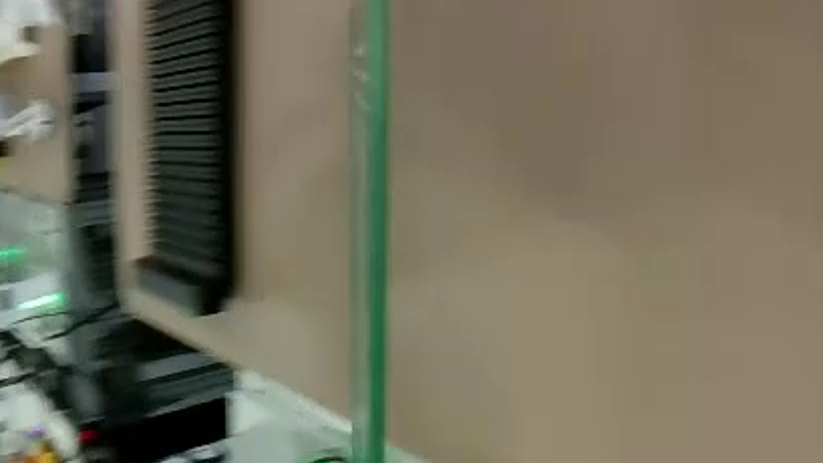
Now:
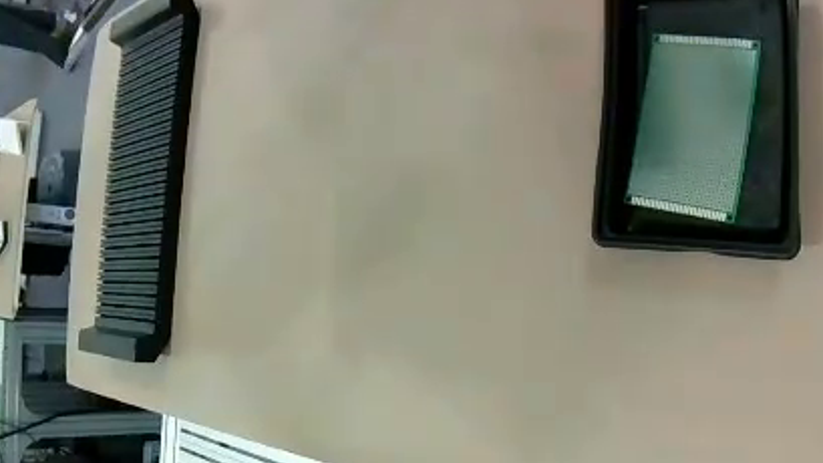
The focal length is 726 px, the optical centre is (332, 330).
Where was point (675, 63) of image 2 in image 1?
out of view
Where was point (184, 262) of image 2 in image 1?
[246, 185]
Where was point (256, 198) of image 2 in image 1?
[334, 112]
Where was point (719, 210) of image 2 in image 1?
out of view
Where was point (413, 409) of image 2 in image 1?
[568, 438]
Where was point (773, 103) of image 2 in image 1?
out of view
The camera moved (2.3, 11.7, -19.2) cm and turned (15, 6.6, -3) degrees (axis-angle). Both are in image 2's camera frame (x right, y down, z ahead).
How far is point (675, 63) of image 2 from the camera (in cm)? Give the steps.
In image 1: out of view, so can't triangulate
Estimated depth ≈ 42.4 cm
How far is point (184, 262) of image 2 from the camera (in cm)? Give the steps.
In image 1: (246, 185)
Lens distortion: small
Without the rotation = (246, 185) rotated by (-15, -6.6, 3) degrees = (164, 370)
Shift in y = 370 - 262 = 108 px
Pixels from centre = 370 - 330 = 40 px
Depth = (focal length · move down - pixels from centre · move ahead) / shift = (726 · 11.7 - 40 · (-19.2)) / 108 = (8494.2 - (-768)) / 108 = 9262.2 / 108 = 85.8 cm
